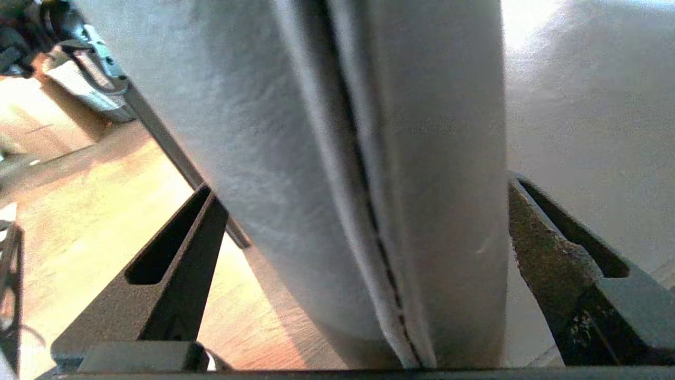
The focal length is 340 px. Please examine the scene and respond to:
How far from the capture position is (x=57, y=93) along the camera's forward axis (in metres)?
1.432

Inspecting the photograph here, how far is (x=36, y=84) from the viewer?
4.486 feet

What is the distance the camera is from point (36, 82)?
4.504 ft

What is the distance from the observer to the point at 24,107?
1.401m
